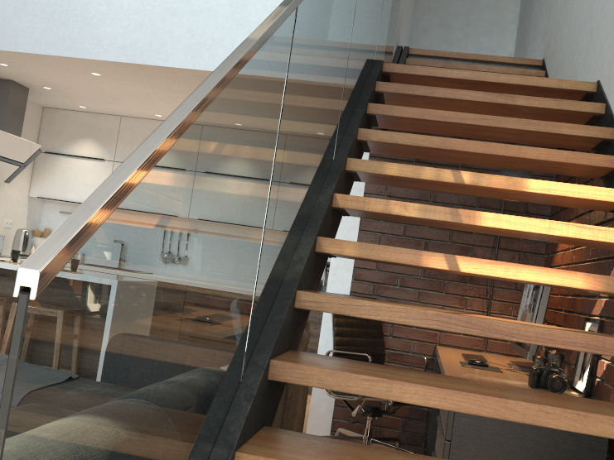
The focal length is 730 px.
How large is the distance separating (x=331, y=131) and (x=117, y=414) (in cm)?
179

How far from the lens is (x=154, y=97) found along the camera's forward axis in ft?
20.7

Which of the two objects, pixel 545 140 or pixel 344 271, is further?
pixel 344 271

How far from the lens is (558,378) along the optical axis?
303 cm

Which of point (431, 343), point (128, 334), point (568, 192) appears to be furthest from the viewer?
point (431, 343)

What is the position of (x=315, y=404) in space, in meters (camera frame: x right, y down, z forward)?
(0.05, 1.15, 4.86)

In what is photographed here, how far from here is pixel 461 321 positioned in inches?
80.0

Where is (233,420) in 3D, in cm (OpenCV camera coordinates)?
(-16, 43, 165)

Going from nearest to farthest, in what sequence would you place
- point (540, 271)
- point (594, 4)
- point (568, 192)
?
1. point (540, 271)
2. point (568, 192)
3. point (594, 4)

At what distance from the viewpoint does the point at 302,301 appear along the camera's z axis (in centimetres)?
210

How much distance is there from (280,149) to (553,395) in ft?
3.20

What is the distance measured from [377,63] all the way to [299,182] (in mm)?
1885

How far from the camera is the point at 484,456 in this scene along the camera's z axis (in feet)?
8.50

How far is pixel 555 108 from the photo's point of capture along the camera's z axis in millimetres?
3516

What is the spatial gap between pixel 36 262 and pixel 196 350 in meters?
0.63

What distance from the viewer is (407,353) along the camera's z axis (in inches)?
189

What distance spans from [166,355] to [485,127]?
2.49 meters

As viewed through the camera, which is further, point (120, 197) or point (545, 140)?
point (545, 140)

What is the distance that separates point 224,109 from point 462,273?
1.32 metres

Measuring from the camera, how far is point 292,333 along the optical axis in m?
2.15

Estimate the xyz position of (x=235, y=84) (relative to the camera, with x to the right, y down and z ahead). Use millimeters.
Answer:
(-133, -272, 1371)

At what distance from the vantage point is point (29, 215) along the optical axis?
7.60 m

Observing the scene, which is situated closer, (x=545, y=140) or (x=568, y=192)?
(x=568, y=192)
